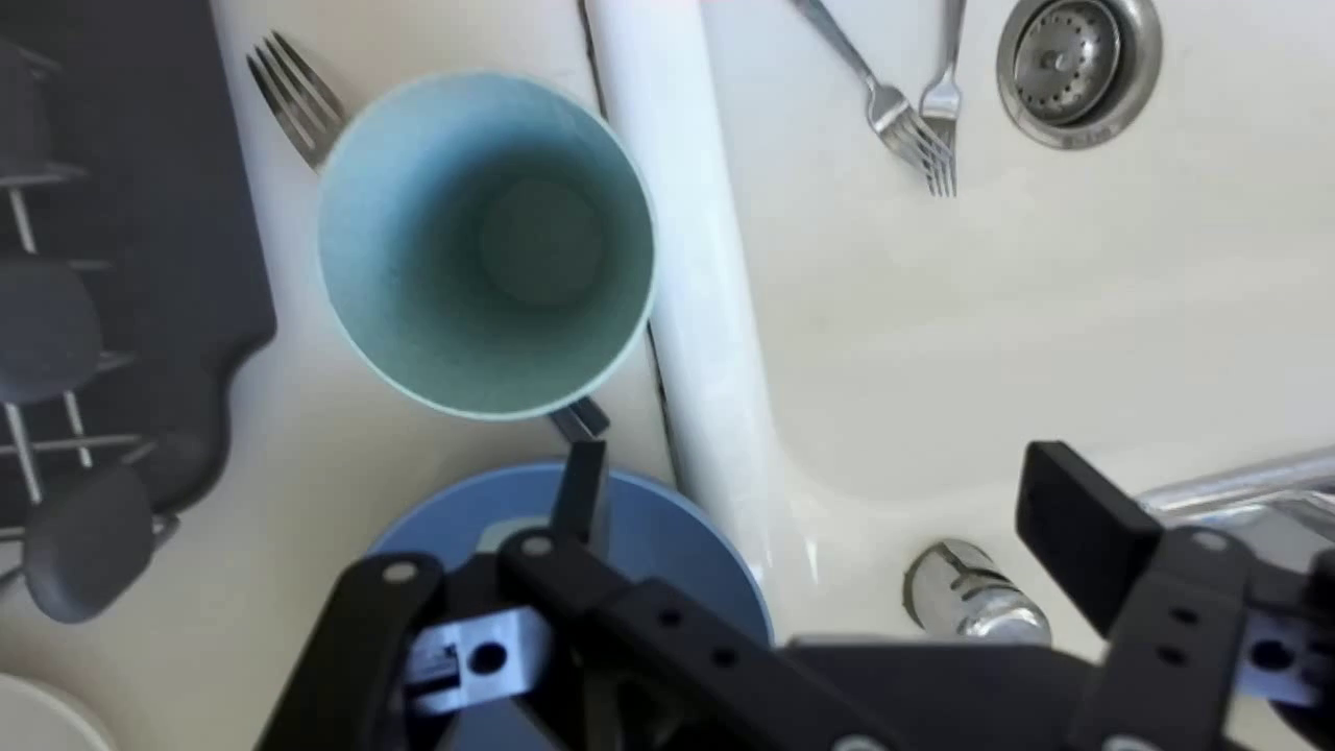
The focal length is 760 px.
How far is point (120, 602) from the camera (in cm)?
33.8
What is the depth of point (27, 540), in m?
0.200
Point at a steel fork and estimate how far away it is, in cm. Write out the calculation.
Pixel: (317, 135)
Endpoints: (275, 114), (322, 78)
Size in pixels = sqrt((322 - 275)**2 + (114 - 78)**2) = 59 px
Real size ~ 2.3 cm
Depth = focal length * real size / size in pixels = 760 * 2.3 / 59 = 29.6 cm
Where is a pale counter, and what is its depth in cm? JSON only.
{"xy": [298, 500], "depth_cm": 33.5}
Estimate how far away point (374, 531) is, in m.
0.341
